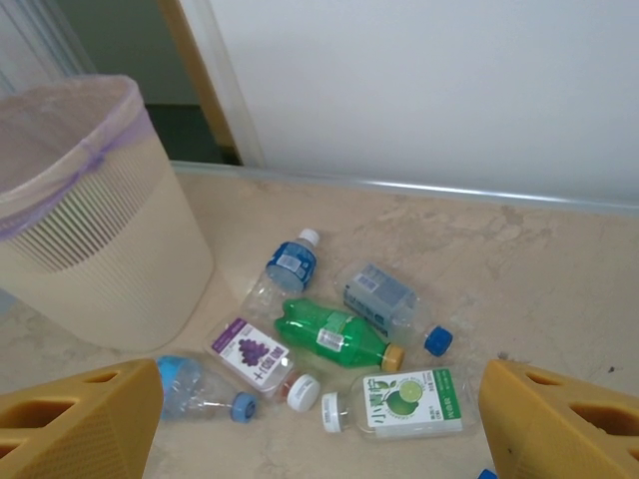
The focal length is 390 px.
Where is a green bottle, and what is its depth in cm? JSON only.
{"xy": [340, 336], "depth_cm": 44.9}
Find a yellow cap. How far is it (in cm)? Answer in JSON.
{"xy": [393, 354], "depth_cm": 43.7}
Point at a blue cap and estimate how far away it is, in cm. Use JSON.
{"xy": [440, 338], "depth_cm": 44.5}
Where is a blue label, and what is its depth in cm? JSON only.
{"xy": [292, 256], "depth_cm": 54.7}
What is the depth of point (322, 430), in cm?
43.7
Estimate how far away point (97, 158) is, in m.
0.392
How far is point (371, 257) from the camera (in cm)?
59.8
